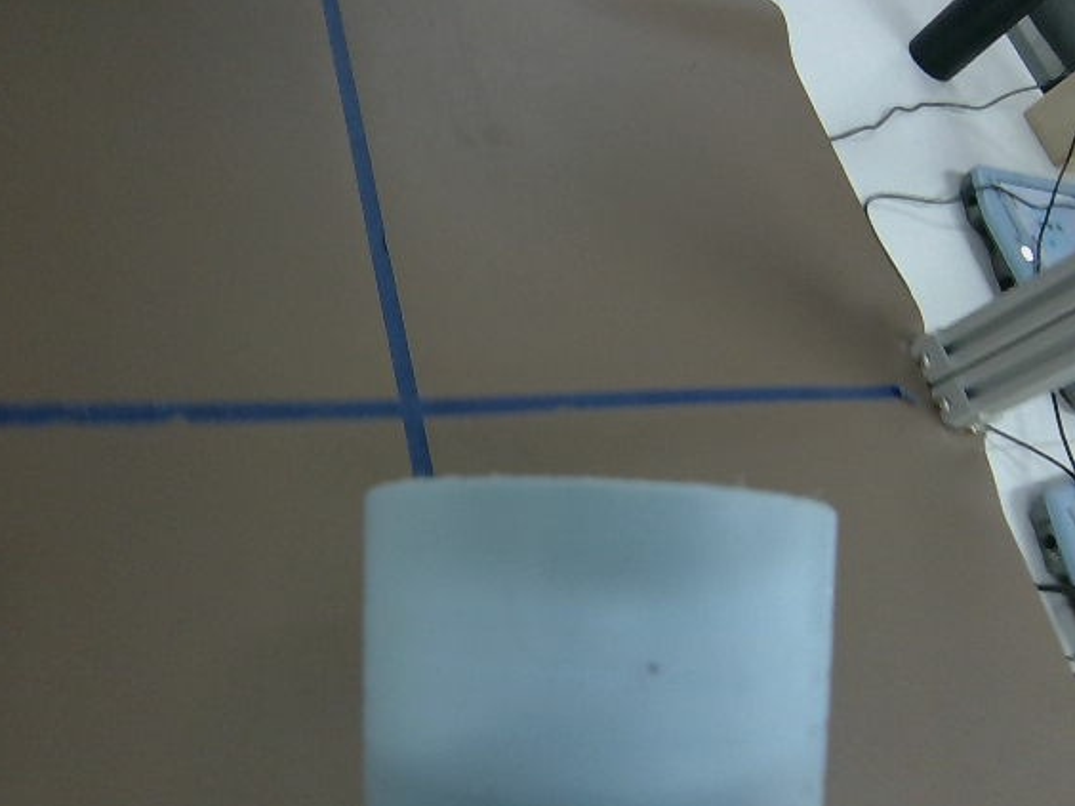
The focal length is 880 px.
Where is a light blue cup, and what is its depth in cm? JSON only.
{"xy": [601, 654], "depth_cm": 8.1}
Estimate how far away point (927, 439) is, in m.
0.569
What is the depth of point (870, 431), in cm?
54.6
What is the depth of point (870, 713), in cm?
44.6
